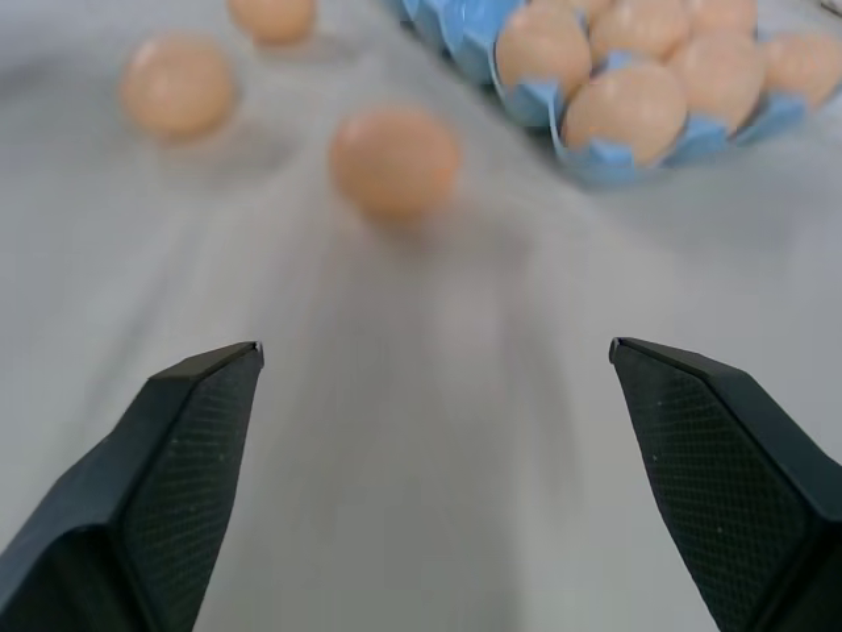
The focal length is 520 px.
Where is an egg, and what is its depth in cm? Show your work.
Position in the image: (633, 105)
Endpoints: (575, 96), (683, 122)
Size in pixels = sqrt((683 - 575)^2 + (122 - 96)^2) = 111 px
Physical size: about 4.1 cm
Depth = focal length * physical size / size in pixels = 520 * 4.1 / 111 = 19.2 cm
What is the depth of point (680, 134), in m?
0.195
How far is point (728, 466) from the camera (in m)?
0.068
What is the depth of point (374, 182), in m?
0.174
